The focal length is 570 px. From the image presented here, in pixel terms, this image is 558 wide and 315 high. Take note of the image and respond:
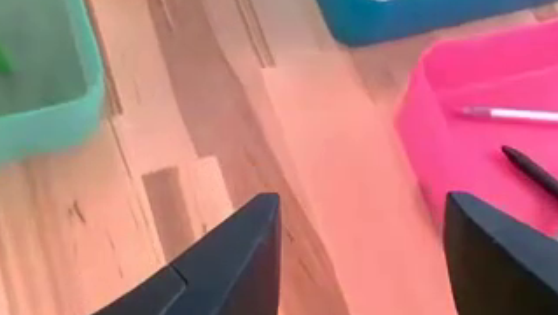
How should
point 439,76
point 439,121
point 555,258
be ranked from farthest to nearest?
point 439,76
point 439,121
point 555,258

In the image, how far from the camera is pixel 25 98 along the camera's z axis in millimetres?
335

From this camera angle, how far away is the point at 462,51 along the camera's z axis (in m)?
0.333

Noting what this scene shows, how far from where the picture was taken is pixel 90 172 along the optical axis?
32.9cm

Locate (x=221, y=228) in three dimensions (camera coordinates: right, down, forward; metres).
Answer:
(-0.009, 0.011, 0.088)

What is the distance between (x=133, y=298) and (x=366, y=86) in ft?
1.066

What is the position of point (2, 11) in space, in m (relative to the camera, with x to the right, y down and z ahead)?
(-0.167, -0.089, 0.350)

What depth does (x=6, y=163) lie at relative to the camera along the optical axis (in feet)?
1.054

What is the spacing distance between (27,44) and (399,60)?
23.9cm

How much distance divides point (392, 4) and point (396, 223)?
0.134 metres

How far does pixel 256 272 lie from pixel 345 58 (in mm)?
318

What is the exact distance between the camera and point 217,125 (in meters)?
0.350

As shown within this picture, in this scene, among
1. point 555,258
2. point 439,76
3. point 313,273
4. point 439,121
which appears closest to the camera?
point 555,258

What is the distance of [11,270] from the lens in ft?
1.001

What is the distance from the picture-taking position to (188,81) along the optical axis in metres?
0.357

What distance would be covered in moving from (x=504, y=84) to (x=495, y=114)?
0.100 feet

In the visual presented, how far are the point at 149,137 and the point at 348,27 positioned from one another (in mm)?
144

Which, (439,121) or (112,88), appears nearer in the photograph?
(439,121)

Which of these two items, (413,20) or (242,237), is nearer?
(242,237)

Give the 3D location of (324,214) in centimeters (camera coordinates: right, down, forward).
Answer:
(2.8, 3.4, 34.3)

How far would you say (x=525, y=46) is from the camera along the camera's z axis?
0.359 m

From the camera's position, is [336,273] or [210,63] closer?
[336,273]

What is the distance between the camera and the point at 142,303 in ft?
0.218
